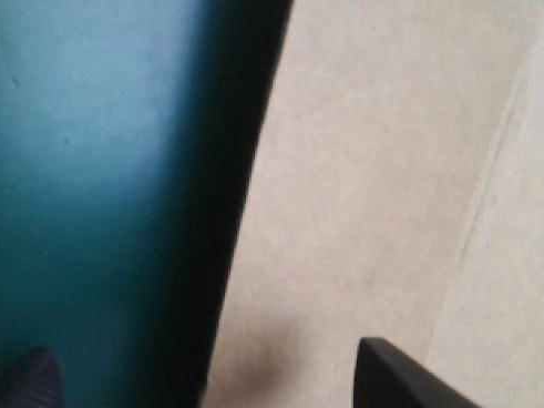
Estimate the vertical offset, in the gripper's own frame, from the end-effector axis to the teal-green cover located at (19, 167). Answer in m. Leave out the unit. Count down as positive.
-0.044
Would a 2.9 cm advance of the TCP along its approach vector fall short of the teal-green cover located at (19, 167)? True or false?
false
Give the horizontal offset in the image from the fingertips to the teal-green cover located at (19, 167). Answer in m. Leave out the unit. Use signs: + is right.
-0.041
